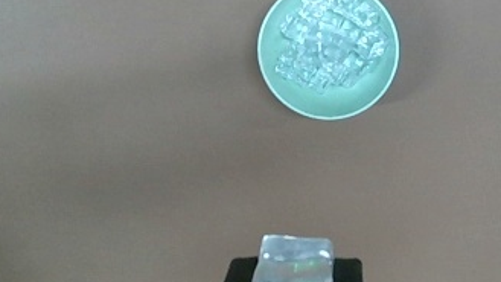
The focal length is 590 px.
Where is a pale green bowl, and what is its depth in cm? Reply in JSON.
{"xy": [331, 51], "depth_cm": 59.3}
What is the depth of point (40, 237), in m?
0.680
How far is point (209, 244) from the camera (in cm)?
66.9
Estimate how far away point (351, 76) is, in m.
0.596
